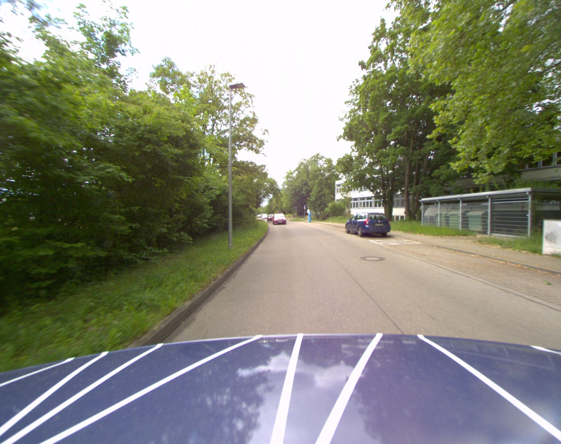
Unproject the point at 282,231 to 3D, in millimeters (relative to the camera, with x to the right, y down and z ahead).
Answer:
(317, 880, 21744)

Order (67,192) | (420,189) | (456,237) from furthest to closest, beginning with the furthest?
1. (420,189)
2. (456,237)
3. (67,192)

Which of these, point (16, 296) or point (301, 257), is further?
point (301, 257)

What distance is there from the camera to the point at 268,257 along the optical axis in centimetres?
915

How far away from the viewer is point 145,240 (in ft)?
23.2

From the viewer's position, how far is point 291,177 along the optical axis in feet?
254

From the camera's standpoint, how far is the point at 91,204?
4.02 metres

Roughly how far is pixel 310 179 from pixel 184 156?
2817 inches

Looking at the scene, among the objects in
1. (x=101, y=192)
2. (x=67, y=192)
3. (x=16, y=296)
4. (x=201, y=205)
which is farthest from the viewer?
(x=201, y=205)

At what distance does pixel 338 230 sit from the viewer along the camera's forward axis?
72.1 feet

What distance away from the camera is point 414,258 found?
311 inches

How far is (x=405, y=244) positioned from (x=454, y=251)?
9.09 ft

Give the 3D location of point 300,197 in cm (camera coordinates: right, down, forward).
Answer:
(655, -745, 7200)

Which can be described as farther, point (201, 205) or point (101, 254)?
point (201, 205)

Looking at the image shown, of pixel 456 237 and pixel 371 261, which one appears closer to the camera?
pixel 371 261

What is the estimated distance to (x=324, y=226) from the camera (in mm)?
28754

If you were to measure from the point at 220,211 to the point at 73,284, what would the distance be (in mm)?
11945

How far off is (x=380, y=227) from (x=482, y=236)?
5936 mm

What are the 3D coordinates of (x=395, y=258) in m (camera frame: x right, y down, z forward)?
(4.25, 1.33, 8.22)

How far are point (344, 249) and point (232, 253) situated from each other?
4.99 meters

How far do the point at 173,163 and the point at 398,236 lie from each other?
13.6 m

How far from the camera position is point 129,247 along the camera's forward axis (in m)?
6.84

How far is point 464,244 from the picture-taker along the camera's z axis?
34.6ft
